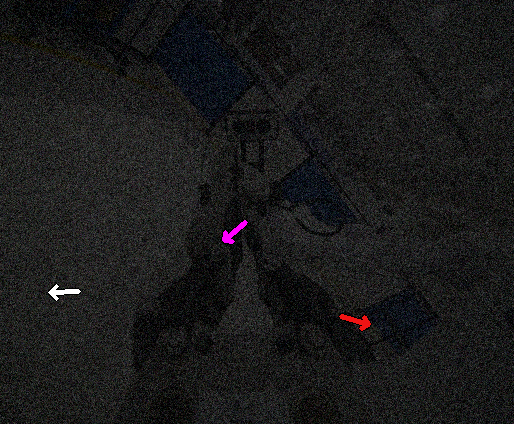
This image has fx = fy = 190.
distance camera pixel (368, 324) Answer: Approx. 3.570 m.
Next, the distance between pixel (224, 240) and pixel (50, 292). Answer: Approx. 0.252 m.
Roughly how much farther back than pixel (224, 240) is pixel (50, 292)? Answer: Approx. 0.107 m.
